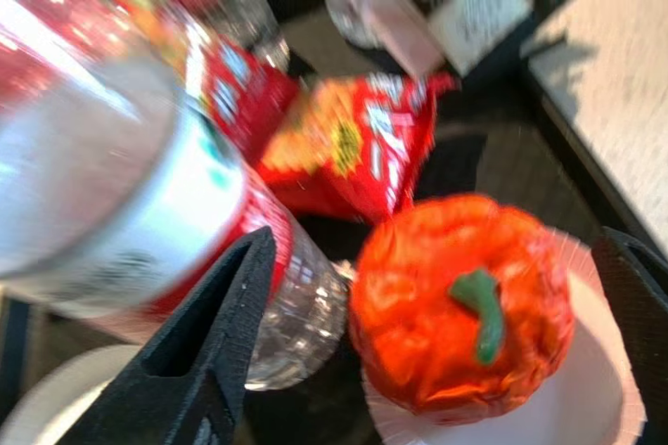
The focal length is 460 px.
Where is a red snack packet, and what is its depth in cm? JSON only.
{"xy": [349, 146], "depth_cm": 19.5}
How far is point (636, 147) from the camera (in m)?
0.22
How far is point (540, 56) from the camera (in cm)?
26.4
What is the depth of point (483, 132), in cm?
24.5
